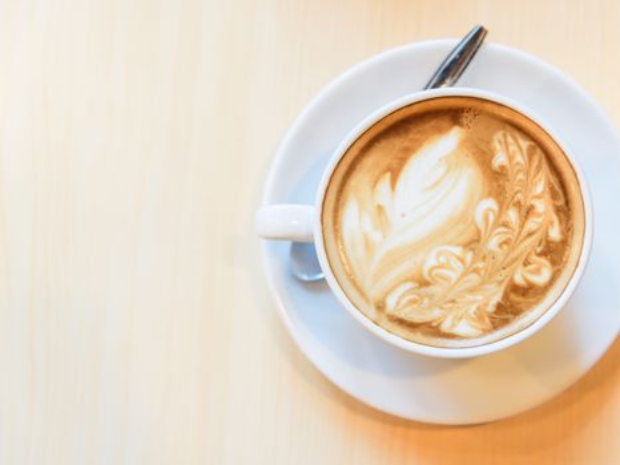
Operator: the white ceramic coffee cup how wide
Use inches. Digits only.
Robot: 3.8
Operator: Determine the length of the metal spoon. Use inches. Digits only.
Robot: 5.0
